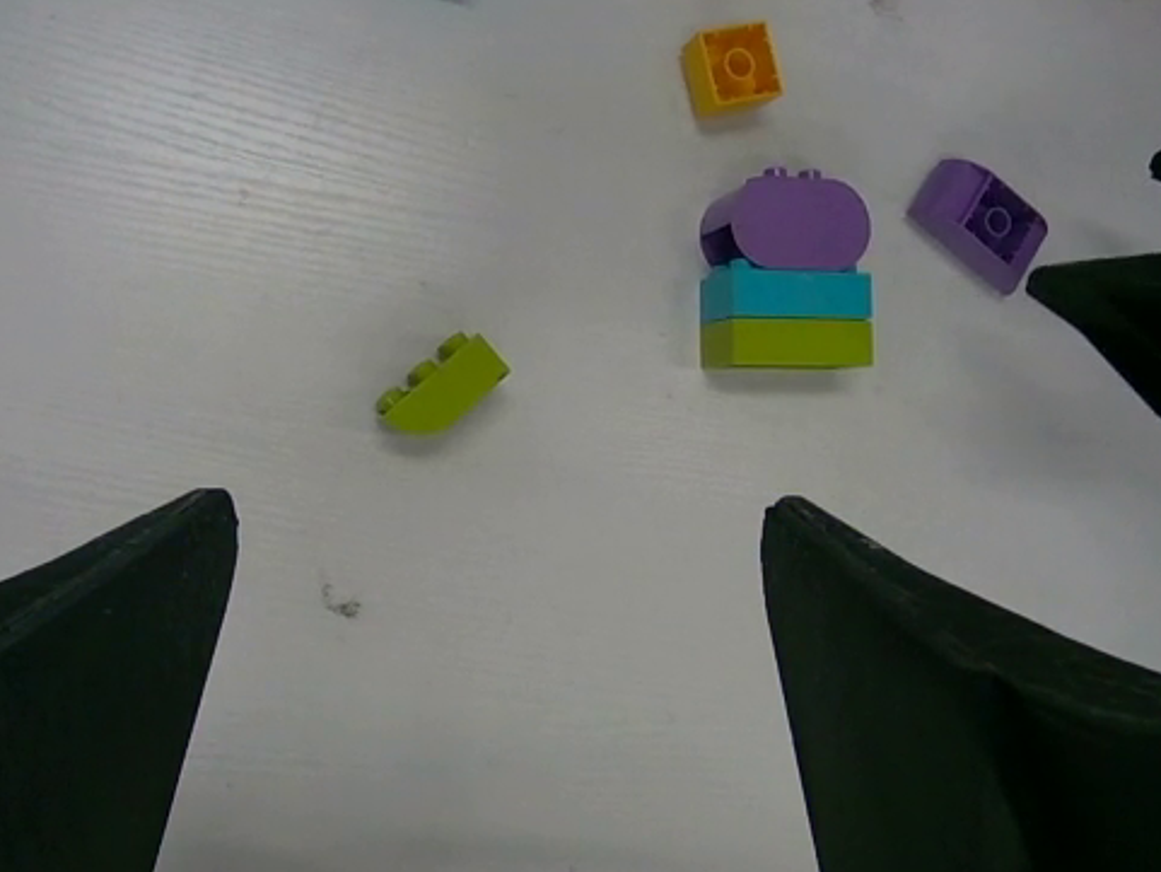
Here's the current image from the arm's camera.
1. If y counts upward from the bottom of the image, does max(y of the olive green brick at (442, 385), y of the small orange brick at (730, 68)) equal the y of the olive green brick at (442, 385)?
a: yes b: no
b
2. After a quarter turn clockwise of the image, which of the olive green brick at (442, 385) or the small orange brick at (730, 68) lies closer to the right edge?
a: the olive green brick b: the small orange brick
b
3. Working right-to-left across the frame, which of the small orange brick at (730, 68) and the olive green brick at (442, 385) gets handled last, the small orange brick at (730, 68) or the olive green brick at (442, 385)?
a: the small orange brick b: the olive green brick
b
